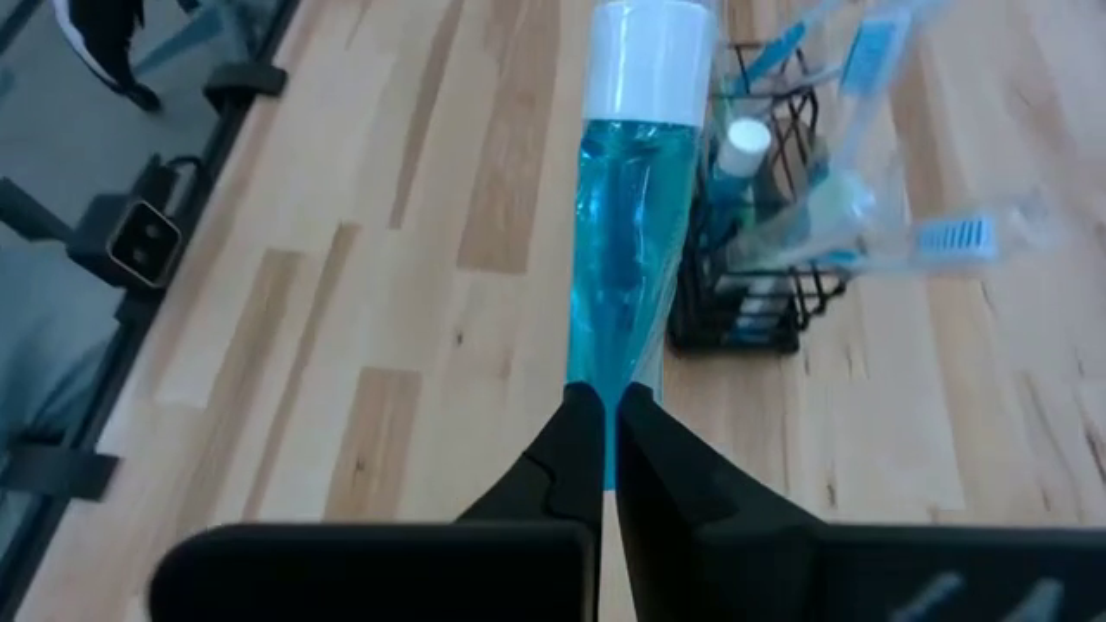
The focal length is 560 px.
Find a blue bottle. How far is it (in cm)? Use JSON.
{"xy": [654, 35], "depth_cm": 9.4}
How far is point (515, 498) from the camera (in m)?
0.063
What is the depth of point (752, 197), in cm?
31.4
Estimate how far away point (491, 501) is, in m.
0.064
